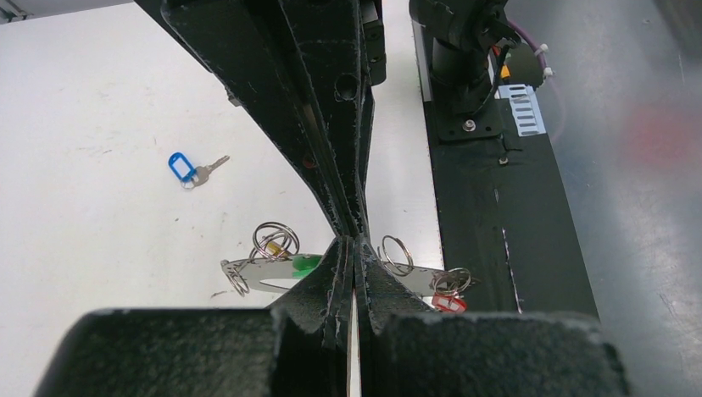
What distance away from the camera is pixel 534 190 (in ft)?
1.24

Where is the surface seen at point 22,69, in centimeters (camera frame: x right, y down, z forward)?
(-51.4, -20.2, 58.1)

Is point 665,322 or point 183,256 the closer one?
point 665,322

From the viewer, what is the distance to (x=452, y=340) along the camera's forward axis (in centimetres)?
3.2

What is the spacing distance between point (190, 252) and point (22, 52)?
0.50 meters

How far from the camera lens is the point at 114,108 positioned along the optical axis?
0.52 m

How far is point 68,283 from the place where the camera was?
0.41 meters

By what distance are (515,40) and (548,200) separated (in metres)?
0.16

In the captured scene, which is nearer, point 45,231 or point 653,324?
point 653,324

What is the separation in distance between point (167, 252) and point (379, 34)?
0.36 meters

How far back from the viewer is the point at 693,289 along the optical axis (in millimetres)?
318

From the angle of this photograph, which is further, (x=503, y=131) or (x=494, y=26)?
(x=503, y=131)

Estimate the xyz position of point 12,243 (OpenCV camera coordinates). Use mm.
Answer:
(-410, 54, 448)

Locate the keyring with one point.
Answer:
(252,274)

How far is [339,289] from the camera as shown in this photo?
0.09 meters

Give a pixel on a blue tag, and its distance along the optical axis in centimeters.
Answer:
[185,168], 45.2 centimeters

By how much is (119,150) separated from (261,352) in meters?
0.55

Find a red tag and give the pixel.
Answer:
[447, 303]

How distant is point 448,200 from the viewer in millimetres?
389

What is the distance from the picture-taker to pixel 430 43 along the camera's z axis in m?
0.47
